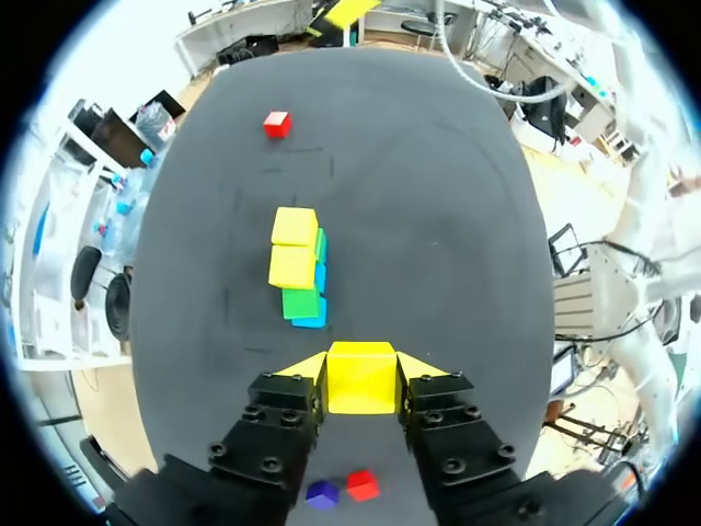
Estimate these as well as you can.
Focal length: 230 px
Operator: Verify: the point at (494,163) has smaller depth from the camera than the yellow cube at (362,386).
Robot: No.
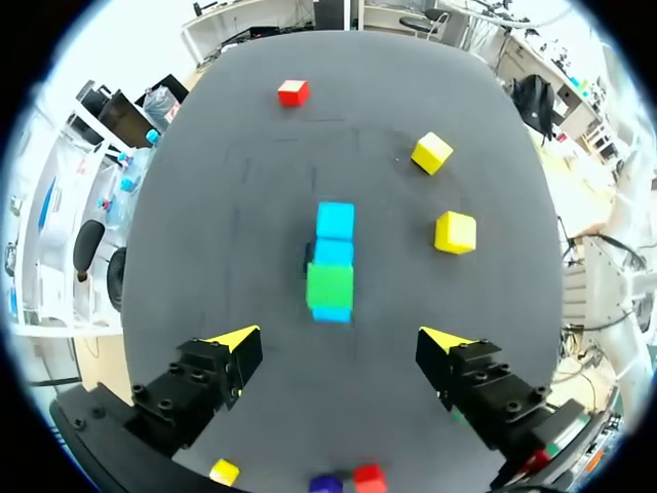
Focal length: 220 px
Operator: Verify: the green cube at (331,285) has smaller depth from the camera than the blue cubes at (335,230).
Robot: Yes.
